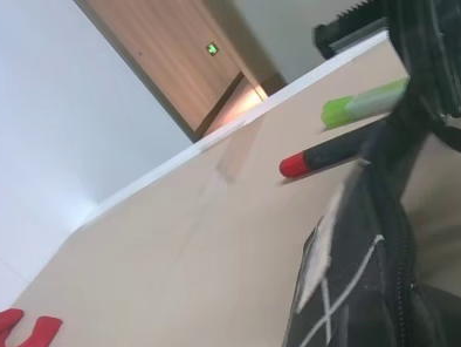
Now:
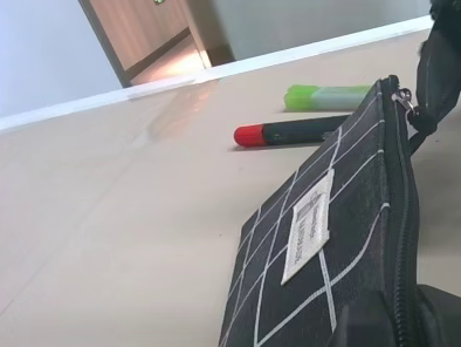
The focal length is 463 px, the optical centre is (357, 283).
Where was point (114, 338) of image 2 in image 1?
out of view
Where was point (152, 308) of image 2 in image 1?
out of view
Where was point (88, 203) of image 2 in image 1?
[168, 268]
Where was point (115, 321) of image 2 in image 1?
out of view
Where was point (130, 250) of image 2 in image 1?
[203, 308]
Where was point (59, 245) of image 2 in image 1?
[148, 315]
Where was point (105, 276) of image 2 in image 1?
[185, 339]
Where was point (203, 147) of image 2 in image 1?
[256, 187]
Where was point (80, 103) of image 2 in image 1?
[157, 172]
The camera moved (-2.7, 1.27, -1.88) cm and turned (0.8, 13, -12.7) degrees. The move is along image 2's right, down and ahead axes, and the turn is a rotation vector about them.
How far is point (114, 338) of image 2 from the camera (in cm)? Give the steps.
In image 1: out of view, so can't triangulate
Estimated depth ≈ 24.7 cm
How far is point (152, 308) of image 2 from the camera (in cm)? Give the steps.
In image 1: out of view, so can't triangulate
Estimated depth ≈ 26.0 cm
